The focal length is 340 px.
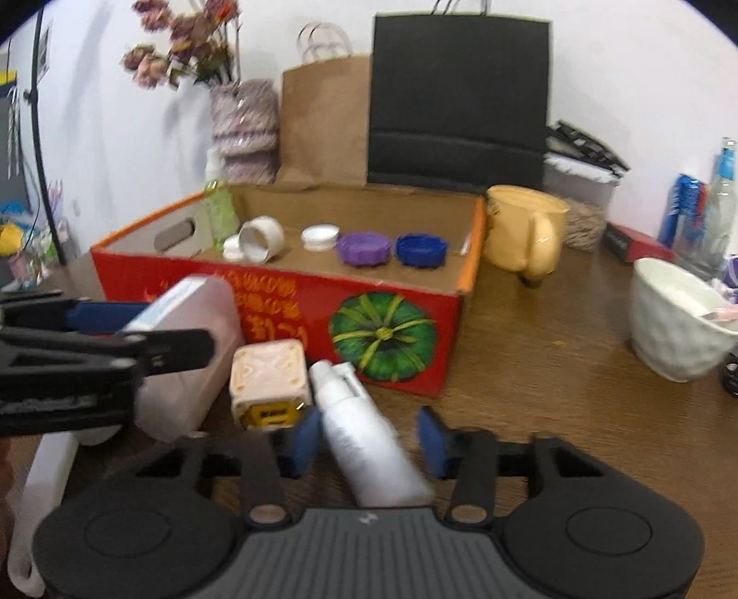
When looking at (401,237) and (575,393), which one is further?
(401,237)

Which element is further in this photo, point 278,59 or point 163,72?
point 278,59

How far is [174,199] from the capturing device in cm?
83.5

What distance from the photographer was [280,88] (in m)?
0.547

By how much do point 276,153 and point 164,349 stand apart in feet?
1.978

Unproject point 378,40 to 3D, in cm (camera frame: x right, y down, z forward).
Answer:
(1.2, -42.1, 36.2)

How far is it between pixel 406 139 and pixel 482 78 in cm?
14.4

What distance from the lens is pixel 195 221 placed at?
0.368 metres

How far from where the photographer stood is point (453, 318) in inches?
6.50

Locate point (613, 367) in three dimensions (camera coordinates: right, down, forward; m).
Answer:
(0.189, 0.027, 0.219)

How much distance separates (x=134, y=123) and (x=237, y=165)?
611 mm

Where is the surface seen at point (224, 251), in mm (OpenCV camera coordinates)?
(-168, -93, 365)

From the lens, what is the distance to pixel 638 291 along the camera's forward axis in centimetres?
21.1

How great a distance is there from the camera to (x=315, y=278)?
0.176m

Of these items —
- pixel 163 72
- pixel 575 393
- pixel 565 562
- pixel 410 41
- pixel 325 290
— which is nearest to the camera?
pixel 565 562

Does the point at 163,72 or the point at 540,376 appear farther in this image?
the point at 163,72

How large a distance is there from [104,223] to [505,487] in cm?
158.8

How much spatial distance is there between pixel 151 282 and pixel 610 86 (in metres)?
0.655

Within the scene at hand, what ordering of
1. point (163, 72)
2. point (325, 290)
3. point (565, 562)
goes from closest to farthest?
point (565, 562)
point (325, 290)
point (163, 72)

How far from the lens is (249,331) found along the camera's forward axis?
8.55 inches

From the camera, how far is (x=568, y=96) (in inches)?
14.83

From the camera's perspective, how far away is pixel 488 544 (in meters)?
0.047

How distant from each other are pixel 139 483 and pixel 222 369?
143mm
